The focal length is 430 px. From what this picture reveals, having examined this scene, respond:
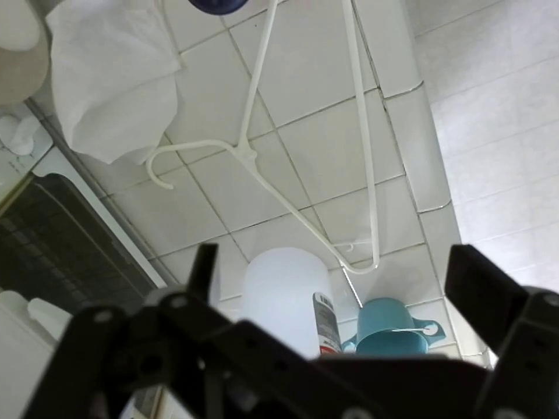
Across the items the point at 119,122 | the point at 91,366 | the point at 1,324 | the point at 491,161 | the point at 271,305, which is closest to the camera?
the point at 91,366

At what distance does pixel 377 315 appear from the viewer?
588mm

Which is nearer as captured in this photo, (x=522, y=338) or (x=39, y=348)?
(x=522, y=338)

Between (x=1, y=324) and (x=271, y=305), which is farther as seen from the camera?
(x=271, y=305)

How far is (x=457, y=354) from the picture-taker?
0.676 m

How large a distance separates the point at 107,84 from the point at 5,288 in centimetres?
20.1

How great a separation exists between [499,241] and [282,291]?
1.525 m

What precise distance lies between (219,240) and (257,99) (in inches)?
7.78

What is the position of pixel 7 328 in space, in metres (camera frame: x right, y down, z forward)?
(-0.227, 0.100, 0.345)

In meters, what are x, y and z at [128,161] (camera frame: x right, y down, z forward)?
(-0.172, -0.055, 0.476)

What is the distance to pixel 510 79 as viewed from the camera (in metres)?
1.370

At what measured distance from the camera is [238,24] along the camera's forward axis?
1.285 ft

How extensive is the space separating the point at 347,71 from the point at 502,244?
5.263 ft

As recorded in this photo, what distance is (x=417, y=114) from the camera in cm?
44.5

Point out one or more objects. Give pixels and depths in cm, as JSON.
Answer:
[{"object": "floor", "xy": [526, 145], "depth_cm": 150.6}, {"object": "counter", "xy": [241, 197], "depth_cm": 50.8}]

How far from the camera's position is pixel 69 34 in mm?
345

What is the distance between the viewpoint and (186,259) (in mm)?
570

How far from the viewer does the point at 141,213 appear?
0.524 m
